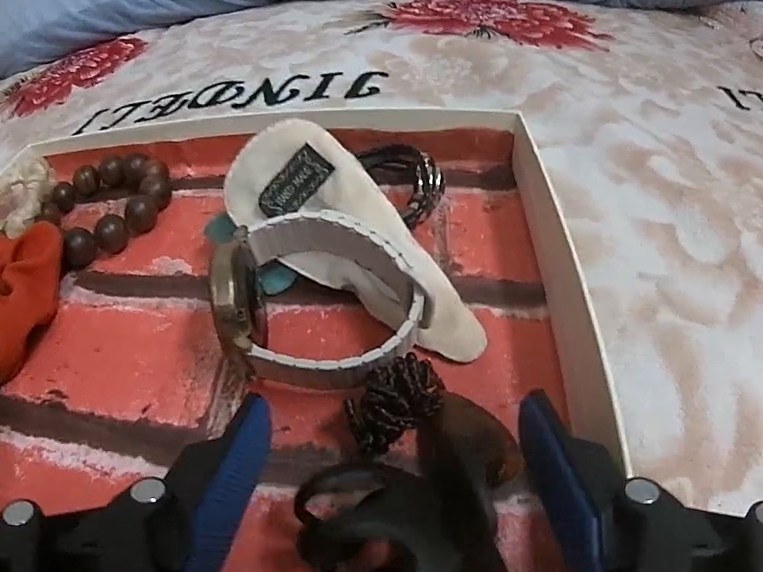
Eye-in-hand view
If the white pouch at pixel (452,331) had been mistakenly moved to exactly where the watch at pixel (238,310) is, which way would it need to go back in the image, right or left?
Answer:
right
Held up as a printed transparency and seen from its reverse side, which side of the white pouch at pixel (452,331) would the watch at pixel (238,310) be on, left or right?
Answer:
right
